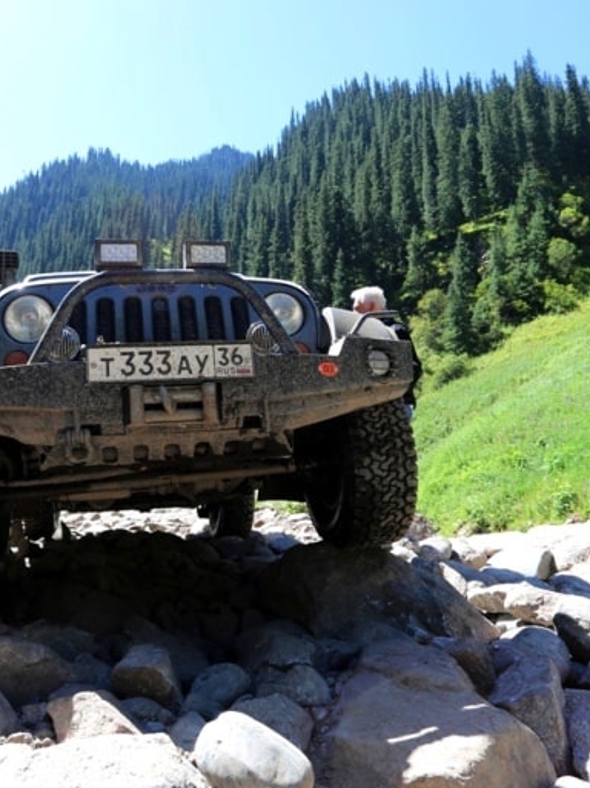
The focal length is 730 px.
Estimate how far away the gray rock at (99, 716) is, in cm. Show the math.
Opposite edges: (53, 732), (135, 724)
Real size ≈ 26.7 cm
Apparent size = √((135 - 53)² + (732 - 724)²) = 82 px
Distance = focal length × real size / apparent size = 730 × 26.7 / 82 = 237.7 cm
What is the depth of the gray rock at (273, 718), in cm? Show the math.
Opposite edges: (236, 701), (310, 744)
Real size ≈ 30.0 cm
Apparent size = √((310 - 236)² + (744 - 701)²) = 86 px
Distance = focal length × real size / apparent size = 730 × 30.0 / 86 = 254.7 cm
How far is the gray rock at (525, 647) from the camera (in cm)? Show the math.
Opposite edges: (491, 646), (571, 660)
Real size ≈ 35.7 cm
Apparent size = √((571 - 491)² + (660 - 646)²) = 81 px
Distance = focal length × real size / apparent size = 730 × 35.7 / 81 = 321.7 cm
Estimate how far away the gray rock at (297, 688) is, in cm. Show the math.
Opposite edges: (254, 687), (330, 687)
Real size ≈ 29.7 cm
Apparent size = 330 - 254 = 76 px
Distance = focal length × real size / apparent size = 730 × 29.7 / 76 = 285.3 cm
